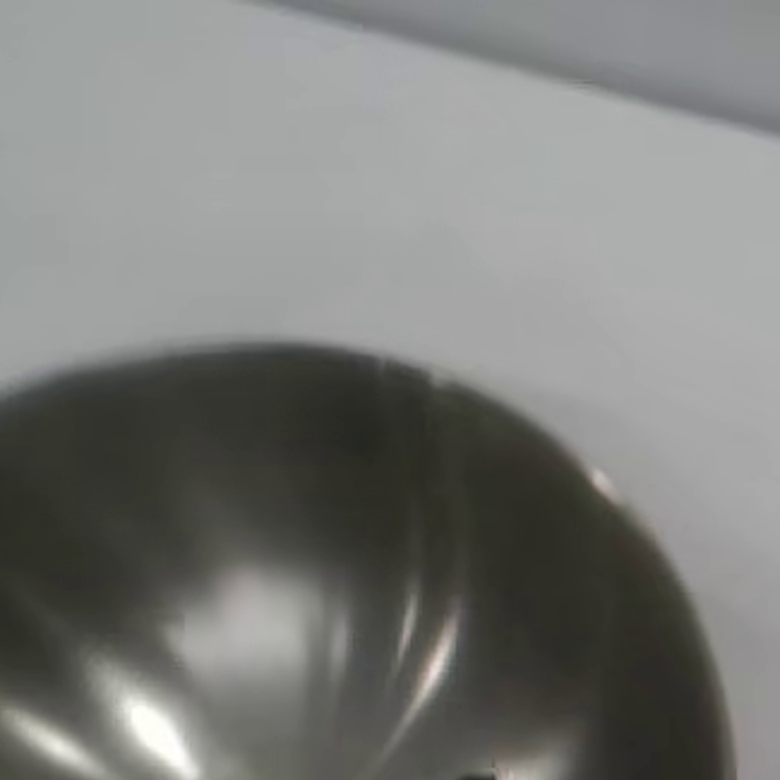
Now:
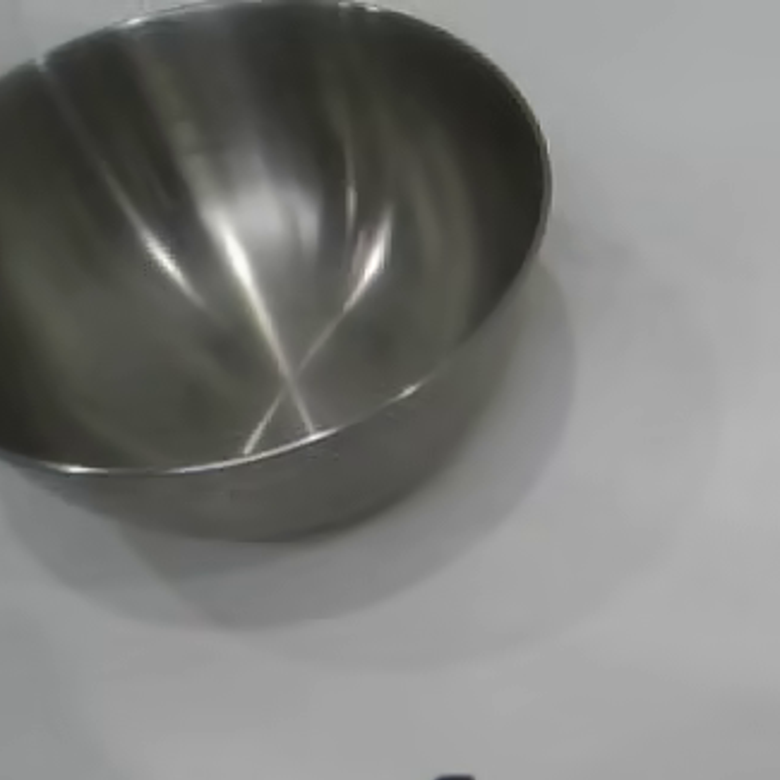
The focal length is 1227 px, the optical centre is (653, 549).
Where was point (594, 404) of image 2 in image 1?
out of view
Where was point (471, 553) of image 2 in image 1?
out of view
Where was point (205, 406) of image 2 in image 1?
out of view
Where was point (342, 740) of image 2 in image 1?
out of view
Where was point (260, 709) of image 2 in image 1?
out of view
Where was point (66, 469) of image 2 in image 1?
out of view
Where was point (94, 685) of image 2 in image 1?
out of view
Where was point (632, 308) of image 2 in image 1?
out of view
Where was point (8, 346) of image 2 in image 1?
out of view
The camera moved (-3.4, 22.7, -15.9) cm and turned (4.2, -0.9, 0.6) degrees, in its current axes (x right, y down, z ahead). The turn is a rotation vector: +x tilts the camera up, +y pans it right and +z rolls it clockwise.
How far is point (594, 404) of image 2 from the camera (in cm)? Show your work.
In image 1: out of view, so can't triangulate
Depth ≈ 41.9 cm
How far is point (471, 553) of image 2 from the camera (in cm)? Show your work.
In image 1: out of view, so can't triangulate
Depth ≈ 38.5 cm
